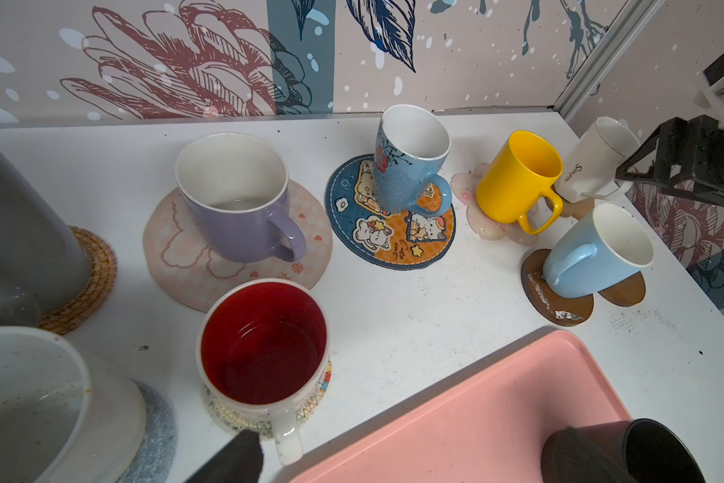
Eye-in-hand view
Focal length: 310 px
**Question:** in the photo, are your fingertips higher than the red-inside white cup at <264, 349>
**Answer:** no

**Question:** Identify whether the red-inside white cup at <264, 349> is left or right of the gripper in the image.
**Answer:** left

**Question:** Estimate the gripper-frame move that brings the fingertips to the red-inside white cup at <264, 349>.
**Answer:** 12.7 cm to the left, 9.9 cm down, 15.3 cm forward

